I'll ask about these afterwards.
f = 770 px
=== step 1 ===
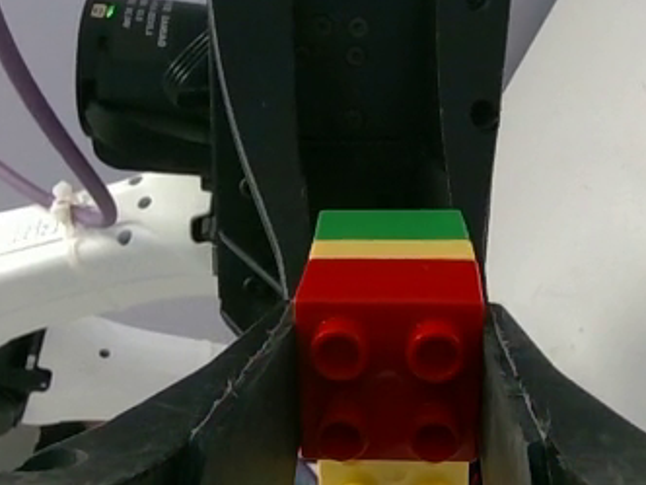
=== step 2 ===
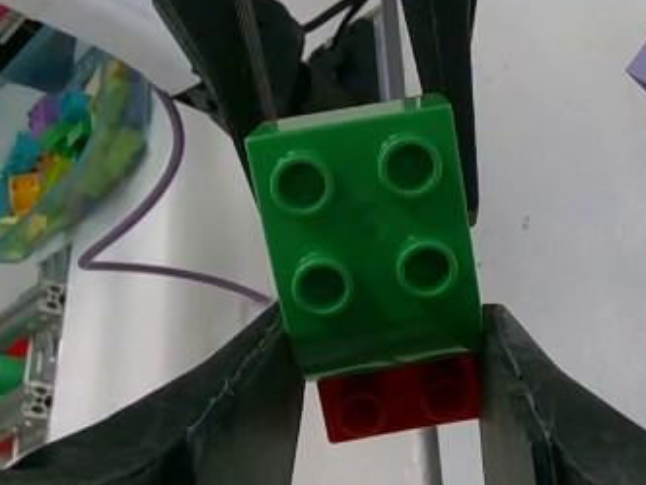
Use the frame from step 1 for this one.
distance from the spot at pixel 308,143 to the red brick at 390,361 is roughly 101 mm
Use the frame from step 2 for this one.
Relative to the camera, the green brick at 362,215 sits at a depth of 122 mm.
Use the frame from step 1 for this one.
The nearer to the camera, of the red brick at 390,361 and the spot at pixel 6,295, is the red brick at 390,361.
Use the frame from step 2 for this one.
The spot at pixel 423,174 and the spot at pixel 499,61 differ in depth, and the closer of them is the spot at pixel 423,174.
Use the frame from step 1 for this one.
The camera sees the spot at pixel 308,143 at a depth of 220 mm.
